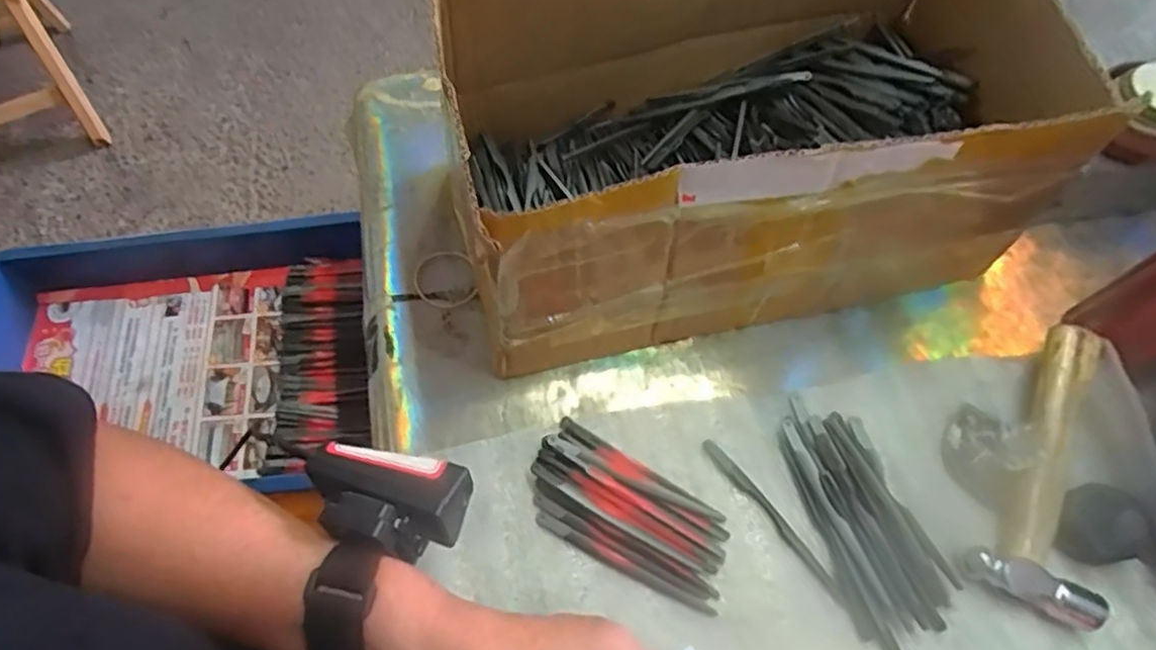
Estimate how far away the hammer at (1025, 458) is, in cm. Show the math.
Edges: (1098, 334), (1011, 599)
Real size across the view ~ 15.0 cm
Apparent size = sqrt((1098 - 1011)**2 + (599 - 334)**2) = 279 px
Focal length ~ 690 px
Depth = focal length * real size / apparent size = 690 * 15.0 / 279 = 37.1 cm
